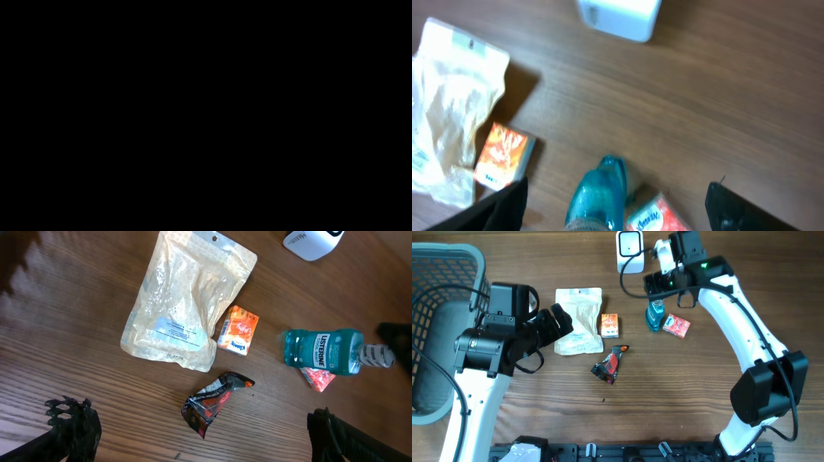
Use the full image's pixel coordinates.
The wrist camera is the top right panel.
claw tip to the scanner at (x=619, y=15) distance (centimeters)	20
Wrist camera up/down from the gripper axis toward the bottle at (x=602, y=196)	down
